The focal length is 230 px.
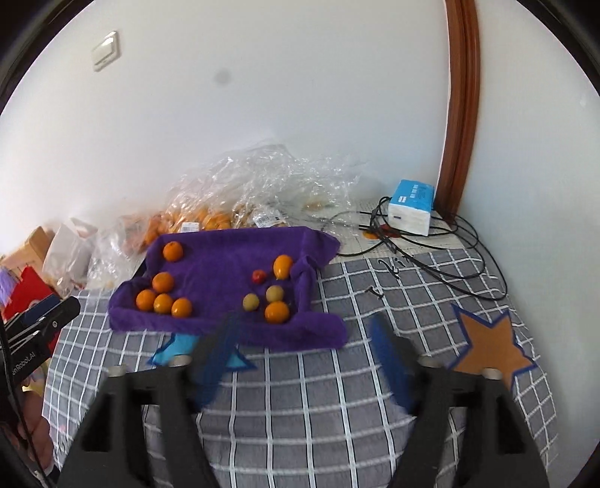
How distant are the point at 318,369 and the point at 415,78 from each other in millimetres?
584

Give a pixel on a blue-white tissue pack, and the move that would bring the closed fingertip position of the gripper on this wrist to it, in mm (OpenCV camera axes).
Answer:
(411, 207), offset (204, -130, 278)

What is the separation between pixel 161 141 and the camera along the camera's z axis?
41.5 centimetres

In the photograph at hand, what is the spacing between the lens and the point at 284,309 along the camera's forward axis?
11.65 inches

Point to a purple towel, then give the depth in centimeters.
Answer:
[225, 263], 40.4 centimeters

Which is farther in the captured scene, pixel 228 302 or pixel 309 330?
pixel 228 302

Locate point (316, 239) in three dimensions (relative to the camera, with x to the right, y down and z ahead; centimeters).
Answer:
(2.0, -2.8, 40.3)

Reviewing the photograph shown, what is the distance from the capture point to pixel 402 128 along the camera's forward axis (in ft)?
1.453

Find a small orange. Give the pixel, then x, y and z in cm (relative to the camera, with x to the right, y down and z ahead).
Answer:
(276, 312), at (-3.7, 7.4, 29.2)

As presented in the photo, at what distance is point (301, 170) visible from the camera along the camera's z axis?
435mm

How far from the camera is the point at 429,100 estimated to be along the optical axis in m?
0.388

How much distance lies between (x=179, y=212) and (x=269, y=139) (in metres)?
0.264

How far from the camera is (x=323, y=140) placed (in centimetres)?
46.2

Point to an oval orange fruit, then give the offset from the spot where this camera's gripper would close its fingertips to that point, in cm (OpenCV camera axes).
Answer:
(282, 266), offset (-3.6, -2.0, 22.4)

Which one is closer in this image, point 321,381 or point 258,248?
point 321,381

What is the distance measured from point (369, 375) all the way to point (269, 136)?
47.4 cm

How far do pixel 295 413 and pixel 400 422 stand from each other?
0.118 m

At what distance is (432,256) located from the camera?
0.380 metres

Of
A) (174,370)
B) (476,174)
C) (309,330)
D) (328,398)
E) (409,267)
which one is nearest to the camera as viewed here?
(174,370)

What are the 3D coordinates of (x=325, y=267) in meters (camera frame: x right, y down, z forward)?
(0.034, 0.020, 0.383)

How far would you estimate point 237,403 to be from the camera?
0.740 ft

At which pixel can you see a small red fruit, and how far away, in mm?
[258,276], 354 mm
